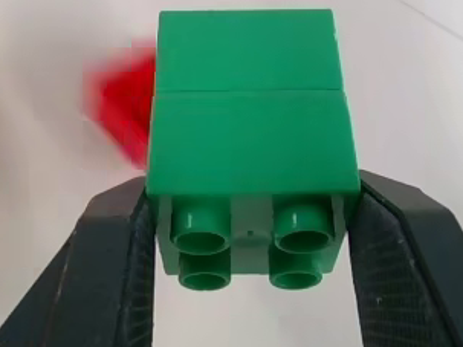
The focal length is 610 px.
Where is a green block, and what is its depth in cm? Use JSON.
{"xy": [254, 184], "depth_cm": 8.8}
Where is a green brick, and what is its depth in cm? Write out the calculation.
Position in the image: (210, 49)
Endpoints: (157, 52), (336, 50)
Apparent size = √((336 - 157)² + (52 - 50)²) = 179 px
Real size ≈ 3.1 cm
Distance = focal length · real size / apparent size = 610 · 3.1 / 179 = 10.6 cm
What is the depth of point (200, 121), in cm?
9.4
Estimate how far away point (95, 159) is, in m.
0.197
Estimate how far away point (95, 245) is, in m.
0.072
